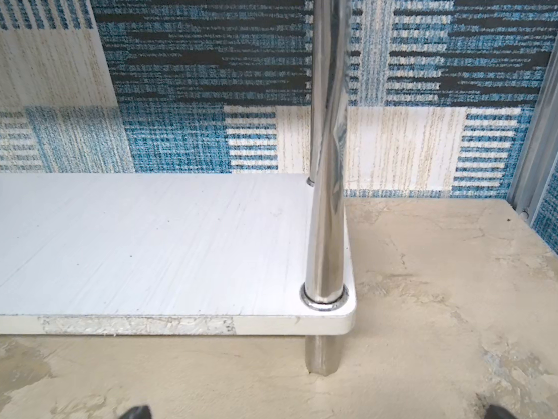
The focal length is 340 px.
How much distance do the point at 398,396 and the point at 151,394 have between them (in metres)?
0.169

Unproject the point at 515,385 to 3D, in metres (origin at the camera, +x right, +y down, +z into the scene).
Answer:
(0.167, 0.116, 0.213)

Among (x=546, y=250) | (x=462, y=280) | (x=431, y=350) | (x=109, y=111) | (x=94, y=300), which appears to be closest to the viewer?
(x=94, y=300)

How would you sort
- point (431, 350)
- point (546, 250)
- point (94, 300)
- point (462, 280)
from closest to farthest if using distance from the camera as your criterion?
point (94, 300)
point (431, 350)
point (462, 280)
point (546, 250)

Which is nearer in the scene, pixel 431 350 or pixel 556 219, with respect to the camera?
pixel 431 350

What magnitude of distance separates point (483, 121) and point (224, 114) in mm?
349

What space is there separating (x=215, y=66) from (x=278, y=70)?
80 millimetres

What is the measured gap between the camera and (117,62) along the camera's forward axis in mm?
471

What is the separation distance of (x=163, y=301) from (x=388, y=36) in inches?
14.91

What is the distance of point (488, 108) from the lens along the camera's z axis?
429 millimetres

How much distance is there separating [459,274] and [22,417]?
0.361 meters

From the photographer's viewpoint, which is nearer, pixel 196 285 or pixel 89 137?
pixel 196 285

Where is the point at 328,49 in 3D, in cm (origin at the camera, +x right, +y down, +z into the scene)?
(2.1, -6.0, 14.1)

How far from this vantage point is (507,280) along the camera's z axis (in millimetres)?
303

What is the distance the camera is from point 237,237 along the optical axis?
0.900ft

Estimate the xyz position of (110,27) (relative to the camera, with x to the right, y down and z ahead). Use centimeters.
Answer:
(-20.0, -20.3, 45.4)

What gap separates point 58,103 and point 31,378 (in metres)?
0.365

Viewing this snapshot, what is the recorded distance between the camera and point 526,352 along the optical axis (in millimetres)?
234

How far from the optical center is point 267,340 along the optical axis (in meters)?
0.265

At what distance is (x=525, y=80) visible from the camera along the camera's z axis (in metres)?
0.408

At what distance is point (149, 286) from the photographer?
9.10 inches

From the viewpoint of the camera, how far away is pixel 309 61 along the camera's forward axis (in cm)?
44.1

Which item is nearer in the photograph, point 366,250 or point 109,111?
point 366,250
